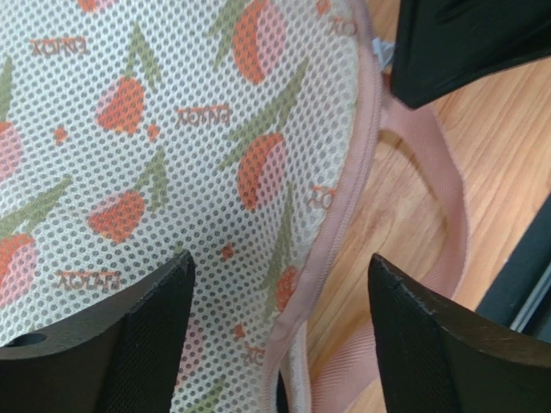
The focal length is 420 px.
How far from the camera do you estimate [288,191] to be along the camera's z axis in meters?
0.143

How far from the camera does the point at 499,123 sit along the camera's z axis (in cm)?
18.6

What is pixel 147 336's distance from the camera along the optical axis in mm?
99

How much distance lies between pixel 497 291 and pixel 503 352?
13.7 cm

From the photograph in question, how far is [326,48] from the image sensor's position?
137 millimetres

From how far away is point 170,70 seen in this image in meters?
0.155

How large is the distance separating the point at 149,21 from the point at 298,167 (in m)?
0.078

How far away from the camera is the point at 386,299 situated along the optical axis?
0.397 feet

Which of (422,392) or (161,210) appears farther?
(161,210)

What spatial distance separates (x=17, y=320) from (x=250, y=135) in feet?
0.337

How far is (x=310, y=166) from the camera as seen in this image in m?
0.138

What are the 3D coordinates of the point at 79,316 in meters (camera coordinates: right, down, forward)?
(-0.042, 0.024, 0.090)

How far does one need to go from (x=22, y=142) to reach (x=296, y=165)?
0.107 m

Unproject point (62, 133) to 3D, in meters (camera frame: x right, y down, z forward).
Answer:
(-0.081, -0.028, 0.159)

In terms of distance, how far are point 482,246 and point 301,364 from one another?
0.098m

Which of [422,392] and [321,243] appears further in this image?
[321,243]

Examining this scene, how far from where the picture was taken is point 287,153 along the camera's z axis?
0.144 meters

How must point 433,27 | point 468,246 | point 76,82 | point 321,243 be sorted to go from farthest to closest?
point 468,246
point 76,82
point 321,243
point 433,27

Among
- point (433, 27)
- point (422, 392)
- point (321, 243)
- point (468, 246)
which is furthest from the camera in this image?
point (468, 246)

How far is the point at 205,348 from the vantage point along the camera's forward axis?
0.500ft

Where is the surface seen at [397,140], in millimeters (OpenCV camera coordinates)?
(56, -30, 190)

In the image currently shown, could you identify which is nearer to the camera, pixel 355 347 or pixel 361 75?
pixel 361 75

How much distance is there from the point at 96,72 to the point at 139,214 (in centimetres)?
5.7
